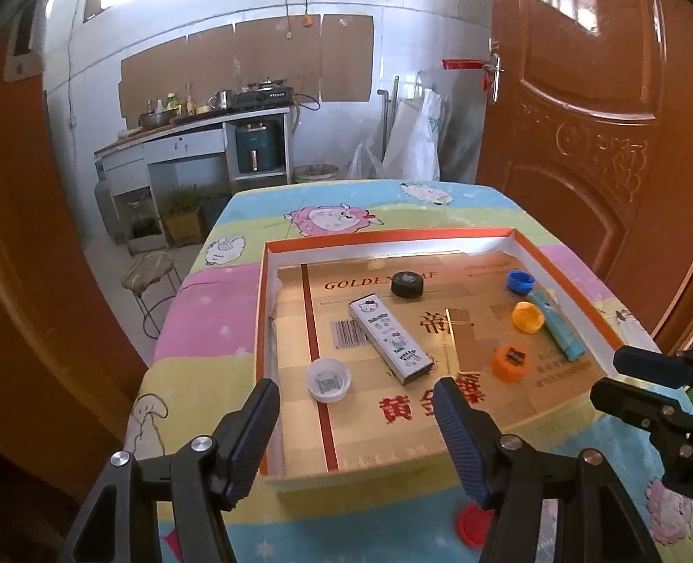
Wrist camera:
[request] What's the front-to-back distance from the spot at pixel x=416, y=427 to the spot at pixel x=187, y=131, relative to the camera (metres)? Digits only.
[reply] 1.1
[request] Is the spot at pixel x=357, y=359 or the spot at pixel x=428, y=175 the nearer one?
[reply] spot at pixel x=357, y=359
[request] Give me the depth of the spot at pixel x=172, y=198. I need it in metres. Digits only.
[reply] 1.6
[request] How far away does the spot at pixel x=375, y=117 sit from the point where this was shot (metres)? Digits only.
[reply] 1.8
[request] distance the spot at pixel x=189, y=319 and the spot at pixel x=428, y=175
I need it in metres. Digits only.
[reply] 1.3
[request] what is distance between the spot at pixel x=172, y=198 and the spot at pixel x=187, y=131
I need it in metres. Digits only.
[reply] 0.5
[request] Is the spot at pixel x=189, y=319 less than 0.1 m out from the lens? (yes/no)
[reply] no
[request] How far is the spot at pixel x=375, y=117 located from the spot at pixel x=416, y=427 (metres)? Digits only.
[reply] 2.0
